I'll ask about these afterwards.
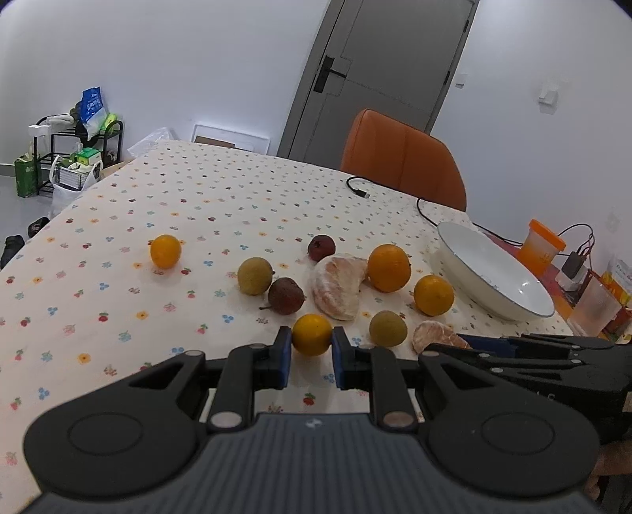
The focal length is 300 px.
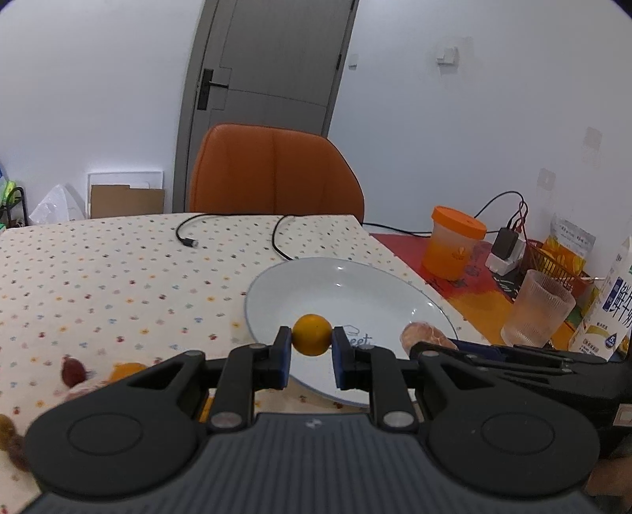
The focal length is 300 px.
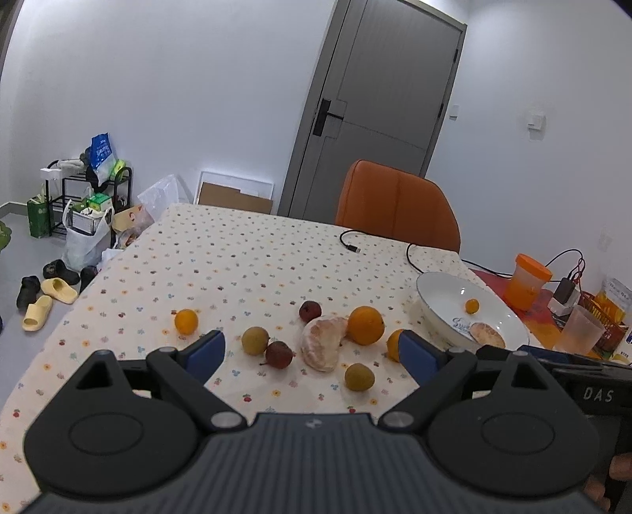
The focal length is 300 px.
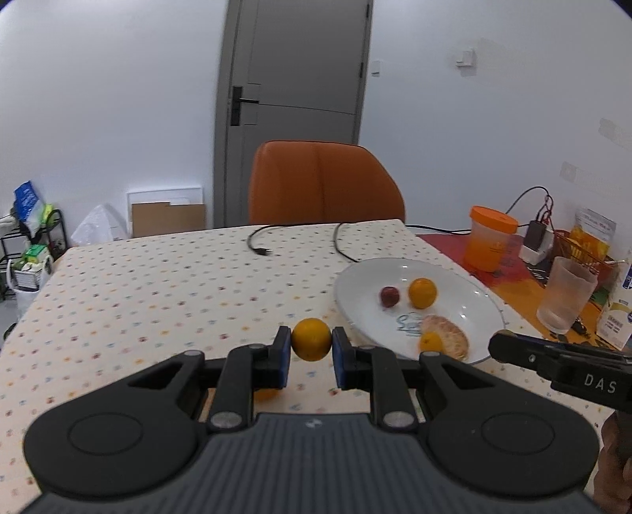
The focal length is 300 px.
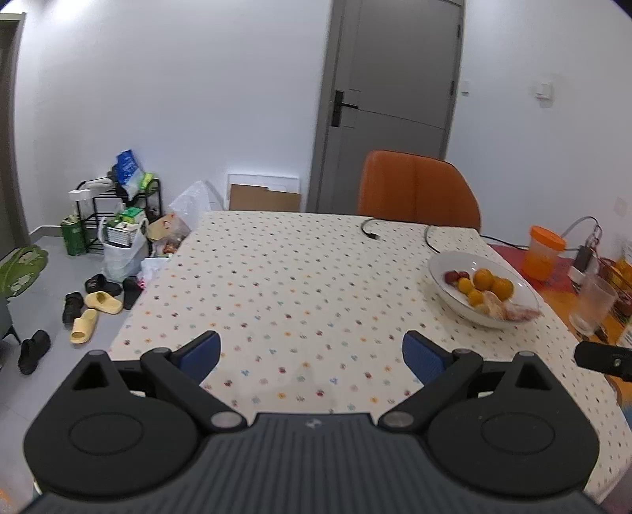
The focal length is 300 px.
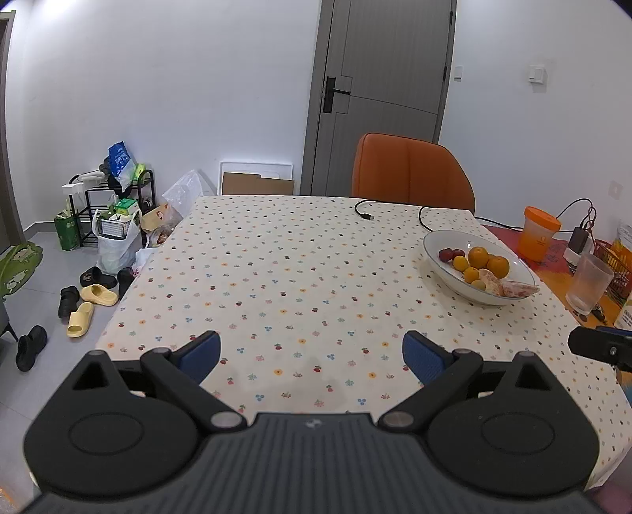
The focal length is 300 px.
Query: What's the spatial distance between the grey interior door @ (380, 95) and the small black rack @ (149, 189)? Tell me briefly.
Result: Close to 1.626m.
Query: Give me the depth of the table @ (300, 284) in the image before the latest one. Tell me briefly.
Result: Looks like 0.430m.
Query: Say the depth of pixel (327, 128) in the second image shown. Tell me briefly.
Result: 1.706m or so.
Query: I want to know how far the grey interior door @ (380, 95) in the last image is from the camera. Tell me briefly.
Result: 1.596m, roughly.
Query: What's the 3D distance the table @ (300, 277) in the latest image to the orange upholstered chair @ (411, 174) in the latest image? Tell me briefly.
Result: Around 0.659m, point to point.
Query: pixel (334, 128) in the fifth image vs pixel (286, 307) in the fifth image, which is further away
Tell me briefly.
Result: Pixel (334, 128) in the fifth image.
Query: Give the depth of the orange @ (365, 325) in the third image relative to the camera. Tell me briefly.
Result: Approximately 0.306m.
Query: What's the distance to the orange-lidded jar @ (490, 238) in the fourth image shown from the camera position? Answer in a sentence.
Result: The camera is 0.476m from the orange-lidded jar @ (490, 238) in the fourth image shown.
